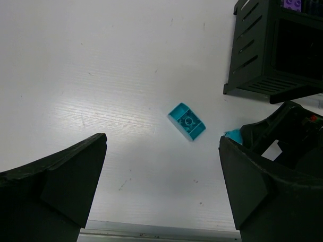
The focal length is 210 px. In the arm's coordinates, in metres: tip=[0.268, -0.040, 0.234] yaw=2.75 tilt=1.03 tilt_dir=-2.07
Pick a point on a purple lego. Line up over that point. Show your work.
Purple lego: at (291, 2)
Where the gripper would land: (145, 143)
Offset right in the image ≈ 0.231 m
Offset up in the image ≈ 0.233 m
Image right, in the arm's axes = (cos(yaw), sin(yaw)) = (cos(2.75), sin(2.75)) = (-0.924, 0.382)
Image up, in the arm's axes = (-sin(yaw), cos(yaw)) = (-0.382, -0.924)
Move = offset right · image right + offset up · image up = 0.231 · (-0.924, 0.382) + 0.233 · (-0.382, -0.924) = (-0.302, -0.127) m
Goal = tip + move = (0.268, -0.040) + (-0.302, -0.127) = (-0.034, -0.167) m
Length of the move = √((-0.302)² + (-0.127)²) = 0.328 m
Lined up before moving (within 0.02 m)? 0.328 ≥ 0.02, so no
